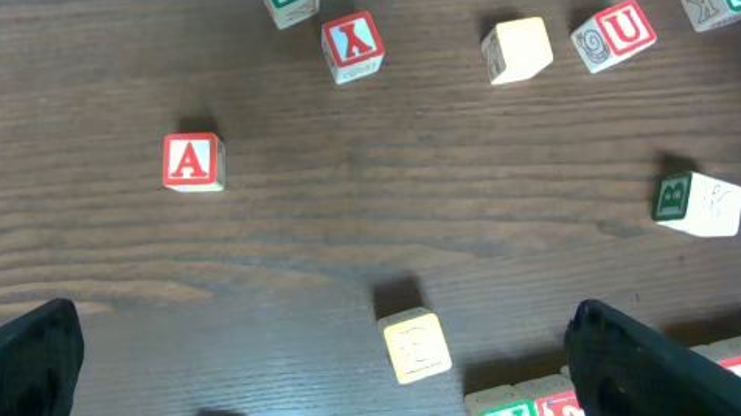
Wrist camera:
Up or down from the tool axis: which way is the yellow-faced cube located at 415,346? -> Down.
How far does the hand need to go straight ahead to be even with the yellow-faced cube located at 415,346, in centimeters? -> About 12.6cm.
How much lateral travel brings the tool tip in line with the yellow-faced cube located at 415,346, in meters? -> Right by 0.052m.
